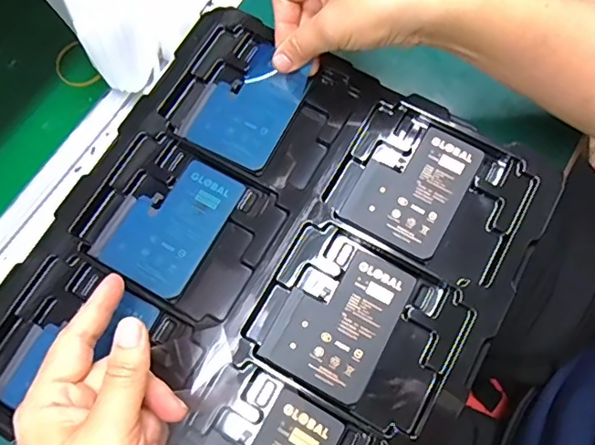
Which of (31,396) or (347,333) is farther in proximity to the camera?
(347,333)

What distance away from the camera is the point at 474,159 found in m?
0.359

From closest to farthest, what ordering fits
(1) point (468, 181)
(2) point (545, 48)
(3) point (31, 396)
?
1. (3) point (31, 396)
2. (2) point (545, 48)
3. (1) point (468, 181)

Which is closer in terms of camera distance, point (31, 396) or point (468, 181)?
point (31, 396)

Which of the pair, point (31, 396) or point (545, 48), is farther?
point (545, 48)

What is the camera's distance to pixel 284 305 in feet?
1.091

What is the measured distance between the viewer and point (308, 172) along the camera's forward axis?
355mm

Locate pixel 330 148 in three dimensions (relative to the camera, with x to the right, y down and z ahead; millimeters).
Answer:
(23, -51, 364)

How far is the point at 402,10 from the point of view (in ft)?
1.015

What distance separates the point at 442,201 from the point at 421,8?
121 mm

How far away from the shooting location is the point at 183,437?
306 millimetres

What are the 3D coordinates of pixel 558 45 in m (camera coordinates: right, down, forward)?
(0.153, -0.104, 0.311)

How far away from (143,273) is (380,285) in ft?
0.494

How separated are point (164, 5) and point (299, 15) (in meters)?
0.121

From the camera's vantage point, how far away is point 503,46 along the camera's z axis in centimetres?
32.2

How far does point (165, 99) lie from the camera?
1.215ft

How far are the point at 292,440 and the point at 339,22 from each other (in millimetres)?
250

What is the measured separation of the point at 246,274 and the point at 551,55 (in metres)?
0.229

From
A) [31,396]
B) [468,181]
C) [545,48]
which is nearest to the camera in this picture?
[31,396]

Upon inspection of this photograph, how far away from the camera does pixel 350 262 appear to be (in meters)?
0.341

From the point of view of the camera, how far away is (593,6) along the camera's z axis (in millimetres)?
314

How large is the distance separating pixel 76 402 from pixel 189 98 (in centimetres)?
21.5

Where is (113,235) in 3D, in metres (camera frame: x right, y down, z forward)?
(-0.121, 0.009, 0.347)
